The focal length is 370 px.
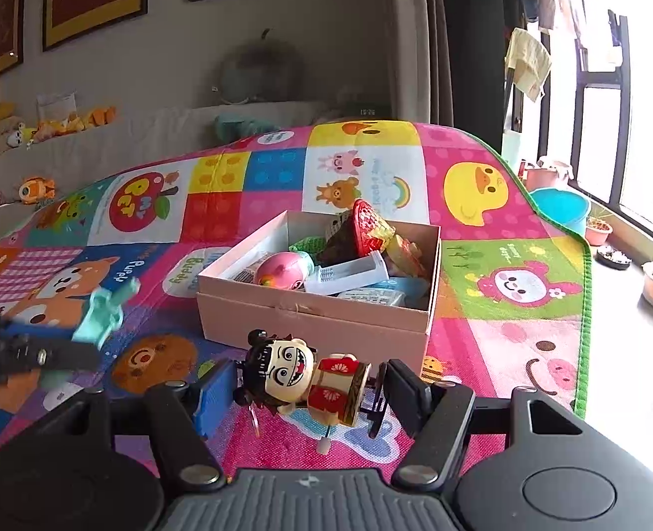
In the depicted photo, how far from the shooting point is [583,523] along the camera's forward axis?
0.119ft

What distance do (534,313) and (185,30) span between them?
5.247ft

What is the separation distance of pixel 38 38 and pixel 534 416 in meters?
2.36

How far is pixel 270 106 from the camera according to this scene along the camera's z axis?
1.21 metres

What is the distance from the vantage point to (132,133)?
49.20 inches

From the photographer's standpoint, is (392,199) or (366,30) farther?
(366,30)

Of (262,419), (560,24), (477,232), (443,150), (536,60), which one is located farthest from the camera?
(560,24)

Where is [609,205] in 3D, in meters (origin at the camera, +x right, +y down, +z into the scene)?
(2.099, -0.458, 2.124)

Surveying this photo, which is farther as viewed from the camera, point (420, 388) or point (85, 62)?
point (85, 62)

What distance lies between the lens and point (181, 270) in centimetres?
46.9

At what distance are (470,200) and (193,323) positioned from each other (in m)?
0.46

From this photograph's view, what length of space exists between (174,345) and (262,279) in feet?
0.38

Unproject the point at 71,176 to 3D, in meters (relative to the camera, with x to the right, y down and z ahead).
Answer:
(-1.113, -0.402, 1.318)

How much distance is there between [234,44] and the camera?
4.171 ft

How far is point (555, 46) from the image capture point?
2439mm

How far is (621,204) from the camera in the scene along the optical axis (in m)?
2.02

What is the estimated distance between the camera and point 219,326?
12.54 inches

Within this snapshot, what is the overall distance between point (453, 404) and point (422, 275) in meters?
0.32

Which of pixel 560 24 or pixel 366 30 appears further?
pixel 560 24

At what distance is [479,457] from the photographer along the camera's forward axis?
0.20 meters

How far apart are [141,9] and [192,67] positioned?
431 mm

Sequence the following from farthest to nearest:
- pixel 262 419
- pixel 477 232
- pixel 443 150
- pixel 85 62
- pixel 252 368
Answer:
pixel 85 62 > pixel 443 150 > pixel 477 232 > pixel 262 419 > pixel 252 368

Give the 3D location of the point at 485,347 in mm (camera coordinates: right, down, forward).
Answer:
(149, 75, 319)
